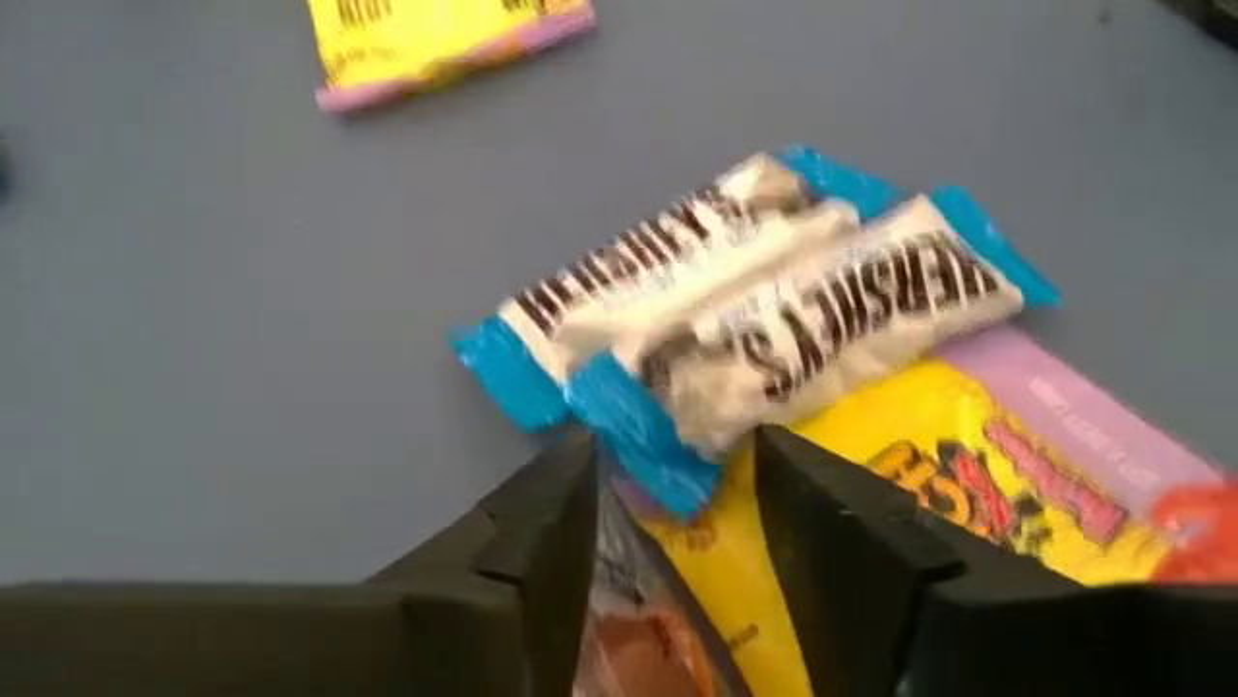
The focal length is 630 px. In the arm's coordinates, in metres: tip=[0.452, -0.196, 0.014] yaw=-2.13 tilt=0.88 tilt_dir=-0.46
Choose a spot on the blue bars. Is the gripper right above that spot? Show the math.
Blue bars: pixel (755, 320)
Where the gripper would land: (682, 464)
Offset right in the image: about 0.015 m
Offset up in the image: about 0.025 m
Image right, in the arm's axes = (cos(yaw), sin(yaw)) = (cos(-2.13), sin(-2.13)) = (-0.531, -0.848)
Image up, in the arm's axes = (-sin(yaw), cos(yaw)) = (0.848, -0.531)
Move = offset right * image right + offset up * image up = 0.015 * (-0.531, -0.848) + 0.025 * (0.848, -0.531) = (0.013, -0.026) m
New position = tip + move = (0.452, -0.196) + (0.013, -0.026) = (0.465, -0.222) m
Length of the move = sqrt(0.013^2 + (-0.026)^2) = 0.029 m
Lined up (within 0.02 m)? 0.029 >= 0.02, so no
